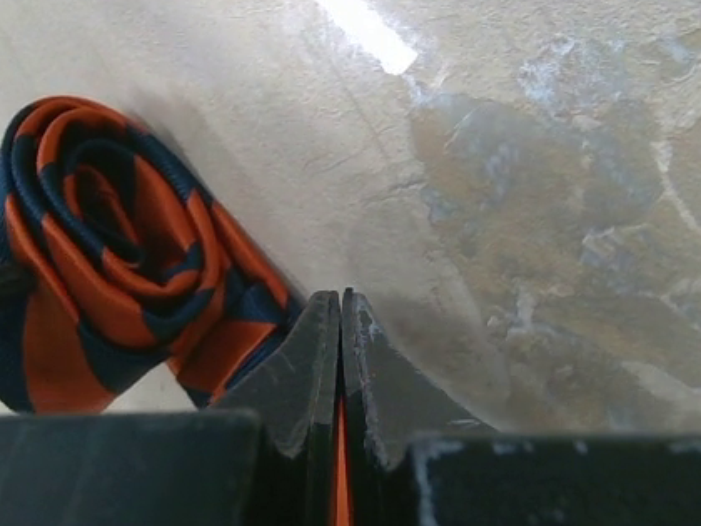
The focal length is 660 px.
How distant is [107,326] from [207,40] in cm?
7.5

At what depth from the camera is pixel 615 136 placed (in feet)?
0.41

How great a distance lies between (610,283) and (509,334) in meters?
0.03

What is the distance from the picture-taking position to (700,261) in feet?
0.40

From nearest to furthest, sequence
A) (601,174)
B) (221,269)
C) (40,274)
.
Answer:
(601,174) < (40,274) < (221,269)

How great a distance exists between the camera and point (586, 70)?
0.12 meters

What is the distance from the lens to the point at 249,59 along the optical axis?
0.16 meters

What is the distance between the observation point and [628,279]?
13.1cm

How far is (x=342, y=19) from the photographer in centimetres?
14.4

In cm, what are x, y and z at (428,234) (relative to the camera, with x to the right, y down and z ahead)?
(1.8, -0.7, 15.0)

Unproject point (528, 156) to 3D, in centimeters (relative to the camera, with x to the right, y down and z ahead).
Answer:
(3.6, -2.2, 13.3)

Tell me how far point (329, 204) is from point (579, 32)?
69 millimetres

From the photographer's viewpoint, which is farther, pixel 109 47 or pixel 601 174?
pixel 109 47

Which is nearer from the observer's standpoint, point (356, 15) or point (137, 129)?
point (356, 15)

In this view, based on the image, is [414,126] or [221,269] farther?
[221,269]

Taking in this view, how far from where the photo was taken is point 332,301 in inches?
5.64

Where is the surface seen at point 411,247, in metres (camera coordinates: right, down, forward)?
(0.014, -0.004, 0.153)

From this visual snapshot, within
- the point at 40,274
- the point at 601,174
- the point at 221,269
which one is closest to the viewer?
the point at 601,174

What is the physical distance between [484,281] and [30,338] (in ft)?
0.35

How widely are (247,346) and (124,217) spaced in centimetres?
4.5

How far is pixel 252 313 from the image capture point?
0.547 ft

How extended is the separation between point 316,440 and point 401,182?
0.08 meters

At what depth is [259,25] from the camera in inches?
6.13
